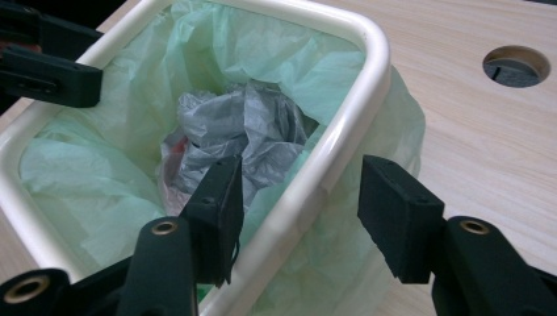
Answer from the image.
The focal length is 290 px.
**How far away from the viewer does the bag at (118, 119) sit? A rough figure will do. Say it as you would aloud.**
Seventeen centimetres

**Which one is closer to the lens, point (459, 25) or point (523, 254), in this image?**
Point (523, 254)

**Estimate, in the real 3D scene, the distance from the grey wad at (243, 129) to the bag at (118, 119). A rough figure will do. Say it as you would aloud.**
Eight centimetres

